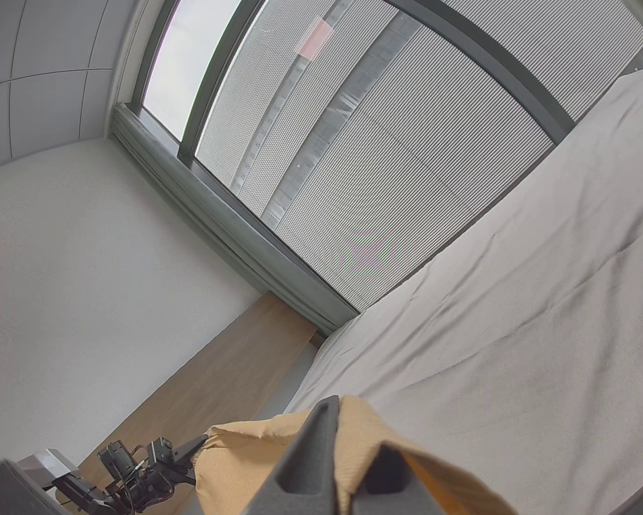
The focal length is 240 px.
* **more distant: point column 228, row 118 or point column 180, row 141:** Point column 180, row 141.
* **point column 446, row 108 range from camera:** 0.87 m.
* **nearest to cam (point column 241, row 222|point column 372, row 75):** Point column 372, row 75.
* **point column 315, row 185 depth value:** 1.28 m.
